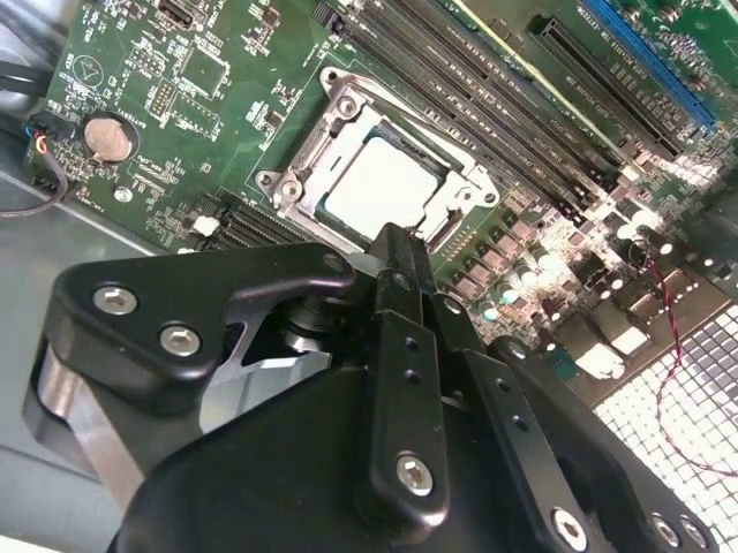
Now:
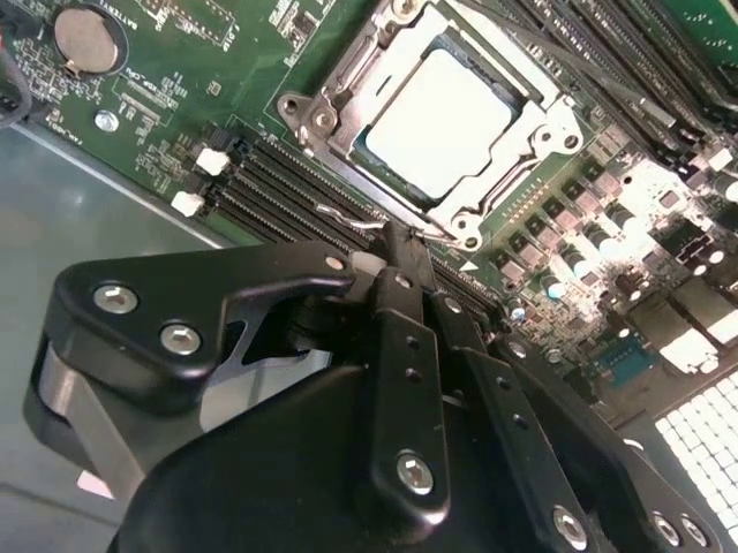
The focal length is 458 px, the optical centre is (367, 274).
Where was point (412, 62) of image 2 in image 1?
[356, 146]
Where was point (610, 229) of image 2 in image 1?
[531, 264]
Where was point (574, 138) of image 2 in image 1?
[492, 195]
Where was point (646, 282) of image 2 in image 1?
[566, 305]
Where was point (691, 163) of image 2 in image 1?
[582, 214]
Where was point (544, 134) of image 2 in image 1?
[466, 194]
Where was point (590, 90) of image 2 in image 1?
[499, 160]
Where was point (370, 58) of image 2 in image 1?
[324, 144]
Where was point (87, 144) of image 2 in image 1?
[107, 211]
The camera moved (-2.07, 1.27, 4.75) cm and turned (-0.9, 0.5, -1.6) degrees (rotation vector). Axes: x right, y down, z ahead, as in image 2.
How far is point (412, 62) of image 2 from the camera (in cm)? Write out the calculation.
In image 1: (356, 146)
Lens distortion: small
Without the rotation = (356, 146) rotated by (0.9, -0.5, 1.6) degrees = (356, 138)
Disparity in y = 138 - 62 = 76 px
Pixels from centre = 138 - 274 = -136 px
Depth = (focal length * move down - pixels from centre * move ahead) / disparity = (458 * 1.27 - (-136) * 4.75) / 76 = (581.66 - (-646)) / 76 = 1227.66 / 76 = 16.2 cm
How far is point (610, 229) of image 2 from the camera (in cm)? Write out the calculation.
In image 1: (531, 264)
Lens distortion: small
Without the rotation = (531, 264) rotated by (0.9, -0.5, 1.6) degrees = (527, 261)
Disparity in x = 527 - 610 = -83 px
Pixels from centre = 527 - 367 = 160 px
Depth = (focal length * move right - pixels from centre * move ahead) / disparity = (458 * (-2.07) - 160 * 4.75) / (-83) = (-948.06 - 760) / (-83) = -1708.06 / (-83) = 20.6 cm
